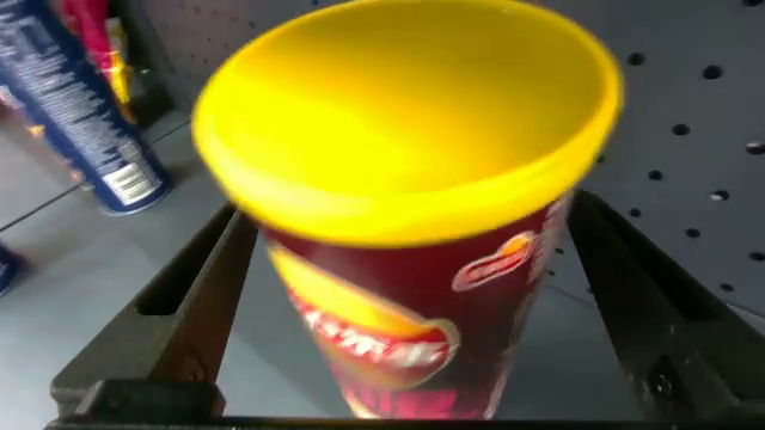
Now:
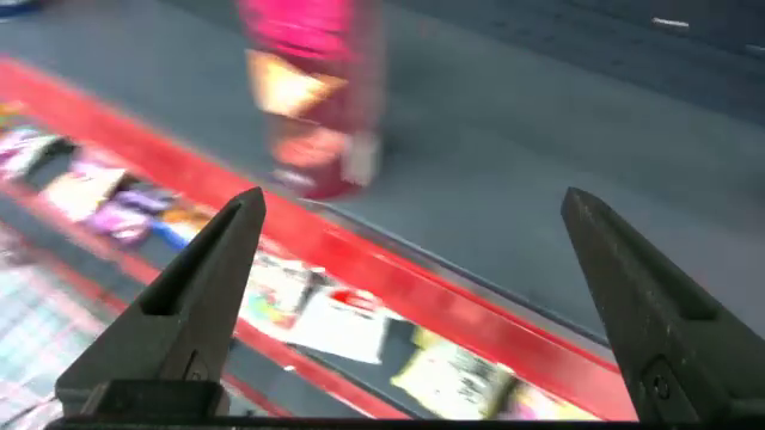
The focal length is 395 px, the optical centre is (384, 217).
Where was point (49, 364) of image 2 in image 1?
out of view
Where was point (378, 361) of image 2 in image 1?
out of view
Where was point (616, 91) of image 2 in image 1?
out of view
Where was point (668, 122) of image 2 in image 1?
out of view
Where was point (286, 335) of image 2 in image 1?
out of view
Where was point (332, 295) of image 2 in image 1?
out of view
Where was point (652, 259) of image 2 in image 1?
on the gripper
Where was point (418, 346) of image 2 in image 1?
out of view
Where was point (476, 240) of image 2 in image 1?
out of view
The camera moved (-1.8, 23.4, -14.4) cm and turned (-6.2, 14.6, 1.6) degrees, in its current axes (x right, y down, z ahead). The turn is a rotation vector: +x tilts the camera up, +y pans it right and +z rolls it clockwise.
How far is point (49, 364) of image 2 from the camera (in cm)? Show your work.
Match in image 1: out of view, so can't triangulate
Depth ≈ 103.3 cm
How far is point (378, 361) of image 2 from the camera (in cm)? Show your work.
Match in image 1: out of view, so can't triangulate
Depth ≈ 61.6 cm
